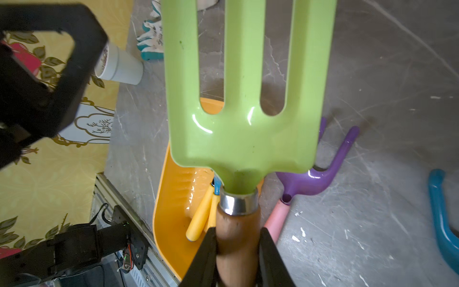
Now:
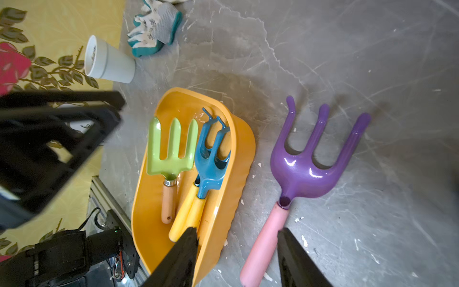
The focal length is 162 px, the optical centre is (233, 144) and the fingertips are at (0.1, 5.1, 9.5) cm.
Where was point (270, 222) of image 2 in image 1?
[274, 216]
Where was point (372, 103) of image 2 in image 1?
[361, 117]
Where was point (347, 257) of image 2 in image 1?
[338, 245]
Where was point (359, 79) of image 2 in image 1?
[352, 96]
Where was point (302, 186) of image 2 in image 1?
[301, 185]
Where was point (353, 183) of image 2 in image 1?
[344, 183]
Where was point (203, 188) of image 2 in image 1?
[217, 188]
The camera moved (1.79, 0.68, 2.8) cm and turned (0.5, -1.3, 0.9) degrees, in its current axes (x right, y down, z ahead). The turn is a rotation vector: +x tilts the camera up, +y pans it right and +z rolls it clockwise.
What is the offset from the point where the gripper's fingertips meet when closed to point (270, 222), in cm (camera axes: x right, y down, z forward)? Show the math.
In image 1: (274, 216)
Lens distortion: small
Corrected for the turn = (274, 216) rotated by (-0.5, 1.3, -0.9) degrees = (279, 217)
Parallax in x = 279 - 270 = 9 px, too small to triangulate
Depth ≈ 18.4 cm
Right of the camera ≈ 4.2 cm
Down from the camera ≈ 8.2 cm
Offset = (right, down, depth) - fingertips = (4.2, 8.2, 18.4) - (0.1, 5.1, 9.5) = (4.1, 3.1, 8.9) cm
Between the fingers? no
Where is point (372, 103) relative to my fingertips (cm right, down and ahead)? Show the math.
In image 1: (361, 117)
Lens distortion: small
Corrected for the turn = (361, 117) rotated by (-0.5, 1.3, -0.9) degrees = (366, 116)
Parallax in y = 116 - 103 = 13 px
Pixels from centre = 116 - 144 = -28 px
Depth = (focal length * move down - pixels from centre * move ahead) / parallax = (162 * 0.68 - (-28) * 2.8) / 13 = (110.16 - (-78.4)) / 13 = 188.56 / 13 = 14.5 cm
Right of the camera ≈ 12.4 cm
Down from the camera ≈ -3.5 cm
Offset = (right, down, depth) - fingertips = (12.4, -3.5, 14.5) - (0.1, 5.1, 9.5) = (12.3, -8.6, 5.0) cm
Between the fingers? no
